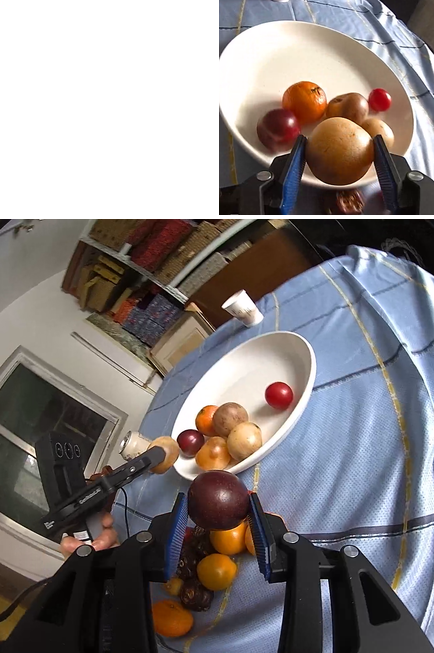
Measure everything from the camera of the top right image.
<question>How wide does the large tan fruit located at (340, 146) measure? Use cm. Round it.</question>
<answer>Close to 4 centimetres.</answer>
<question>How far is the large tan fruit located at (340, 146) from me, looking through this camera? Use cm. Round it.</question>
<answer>10 centimetres, roughly.</answer>
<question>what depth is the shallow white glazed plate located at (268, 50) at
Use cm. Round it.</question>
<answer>Estimated at 25 centimetres.</answer>
